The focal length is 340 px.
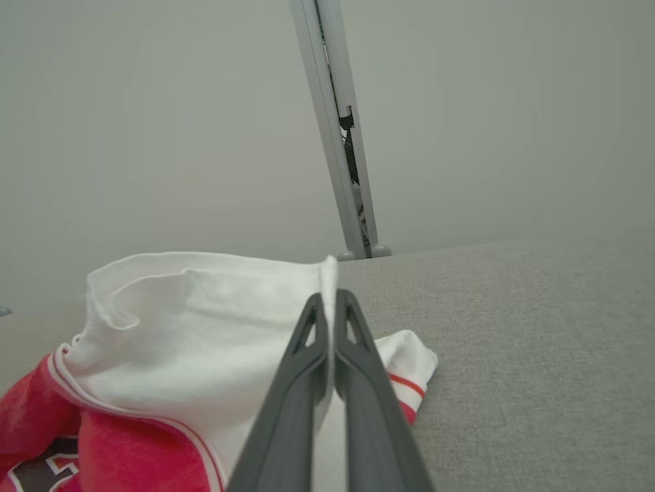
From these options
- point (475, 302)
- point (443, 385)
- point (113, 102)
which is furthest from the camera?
point (113, 102)

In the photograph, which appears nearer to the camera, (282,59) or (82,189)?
(282,59)

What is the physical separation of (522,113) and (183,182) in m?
0.61

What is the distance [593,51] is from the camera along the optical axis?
1.662ft

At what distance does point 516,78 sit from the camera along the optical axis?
21.12 inches

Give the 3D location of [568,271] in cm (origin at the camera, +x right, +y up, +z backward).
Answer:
(21.3, -2.3, -29.4)

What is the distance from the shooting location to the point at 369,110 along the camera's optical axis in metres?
0.59

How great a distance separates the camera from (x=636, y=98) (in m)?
0.52

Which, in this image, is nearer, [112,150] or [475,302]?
[475,302]

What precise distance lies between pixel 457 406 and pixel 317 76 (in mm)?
535

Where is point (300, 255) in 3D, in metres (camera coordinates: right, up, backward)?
(-0.057, -0.019, -0.703)

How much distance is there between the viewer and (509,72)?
0.54 metres

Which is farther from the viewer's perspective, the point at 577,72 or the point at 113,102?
the point at 113,102

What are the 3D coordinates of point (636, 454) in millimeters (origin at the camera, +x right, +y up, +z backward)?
(150, -100, -149)

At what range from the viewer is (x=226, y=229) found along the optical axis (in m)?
0.70

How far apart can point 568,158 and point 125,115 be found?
78.0cm

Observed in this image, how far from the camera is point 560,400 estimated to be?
18.2 centimetres

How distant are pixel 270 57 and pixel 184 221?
35.2 cm

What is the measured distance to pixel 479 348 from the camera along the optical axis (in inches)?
8.96

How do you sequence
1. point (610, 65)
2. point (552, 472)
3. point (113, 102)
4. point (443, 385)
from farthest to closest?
point (113, 102), point (610, 65), point (443, 385), point (552, 472)

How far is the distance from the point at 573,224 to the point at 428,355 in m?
0.58

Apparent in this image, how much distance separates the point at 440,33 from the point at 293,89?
9.45 inches

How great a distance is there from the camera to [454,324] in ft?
0.84
